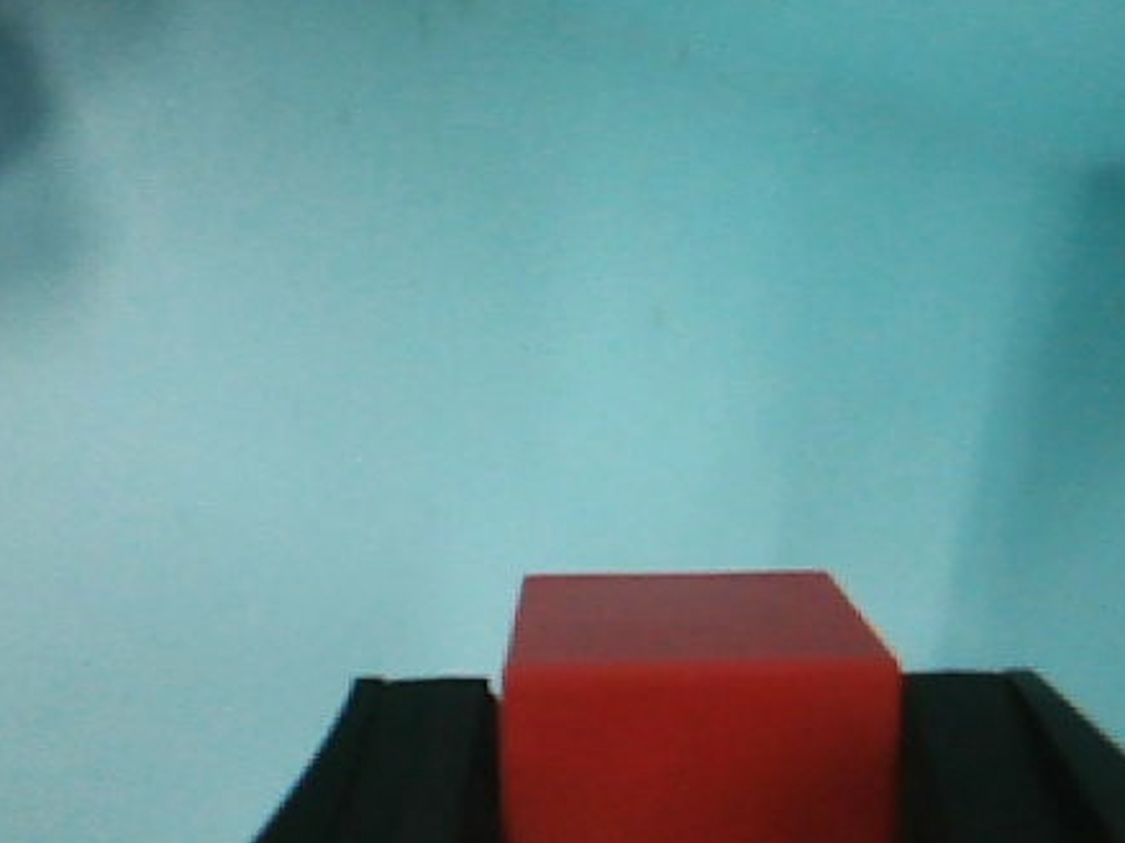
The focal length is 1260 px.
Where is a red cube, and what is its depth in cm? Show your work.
Location: (703, 723)
Edge pixels: (506, 815), (895, 807)
Span in the image = sqrt((895 - 506)**2 + (815 - 807)**2) = 389 px
Actual span ~ 3.1 cm
Depth = focal length * actual span / span in the image = 1260 * 3.1 / 389 = 10.0 cm
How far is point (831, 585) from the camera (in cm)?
13.0
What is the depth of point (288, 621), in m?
0.180
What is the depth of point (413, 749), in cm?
9.5
